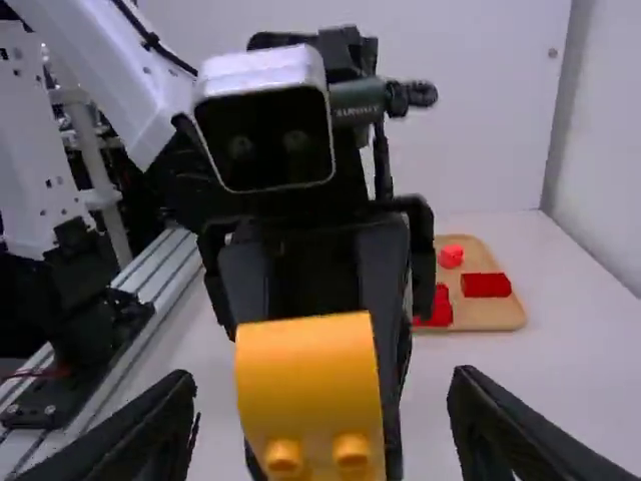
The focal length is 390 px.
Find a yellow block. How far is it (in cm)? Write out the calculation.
Position in the image: (305, 371)
Endpoints: (239, 406), (378, 396)
Size in pixels = √((378 - 239)² + (406 - 396)²) = 139 px
Physical size ≈ 3.0 cm
Distance from the camera = focal length · physical size / size in pixels = 390 · 3.0 / 139 = 8.4 cm
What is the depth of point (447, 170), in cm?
82.2
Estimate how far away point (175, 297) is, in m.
0.61
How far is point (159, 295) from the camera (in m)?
0.60
